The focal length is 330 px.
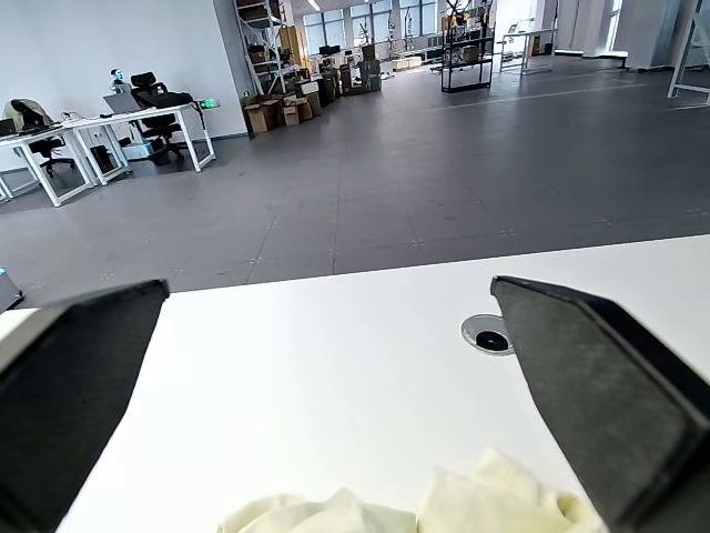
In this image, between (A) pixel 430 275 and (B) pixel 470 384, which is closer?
(B) pixel 470 384

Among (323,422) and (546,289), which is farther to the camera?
(323,422)

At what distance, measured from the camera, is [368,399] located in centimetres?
33.6

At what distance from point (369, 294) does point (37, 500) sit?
0.420 m

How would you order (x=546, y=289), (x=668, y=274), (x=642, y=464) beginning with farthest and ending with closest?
(x=668, y=274), (x=546, y=289), (x=642, y=464)

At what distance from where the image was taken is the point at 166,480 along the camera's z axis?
0.977ft

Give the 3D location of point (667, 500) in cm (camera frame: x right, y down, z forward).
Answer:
(4.1, 2.9, 4.4)

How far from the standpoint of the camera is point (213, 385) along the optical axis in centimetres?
37.8

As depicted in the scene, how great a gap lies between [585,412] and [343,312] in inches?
15.18

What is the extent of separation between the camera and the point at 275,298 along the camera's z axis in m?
0.488

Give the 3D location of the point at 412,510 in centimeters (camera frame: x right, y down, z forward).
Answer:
(4.2, 16.9, 25.0)

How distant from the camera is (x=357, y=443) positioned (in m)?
0.301

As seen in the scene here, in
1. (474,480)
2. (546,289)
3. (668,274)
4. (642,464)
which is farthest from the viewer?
(668,274)

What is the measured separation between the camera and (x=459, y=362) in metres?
0.355

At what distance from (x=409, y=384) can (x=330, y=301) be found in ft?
0.566

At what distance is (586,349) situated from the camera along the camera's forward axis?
0.062 meters

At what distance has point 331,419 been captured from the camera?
0.324 m

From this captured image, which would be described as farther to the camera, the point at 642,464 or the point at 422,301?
the point at 422,301

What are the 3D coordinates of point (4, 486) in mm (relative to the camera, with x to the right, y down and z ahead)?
(-50, 29, 46)

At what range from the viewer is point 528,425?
0.953 ft

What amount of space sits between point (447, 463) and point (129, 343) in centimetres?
26.7

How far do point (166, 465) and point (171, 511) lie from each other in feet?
0.144

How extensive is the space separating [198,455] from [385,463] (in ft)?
0.573
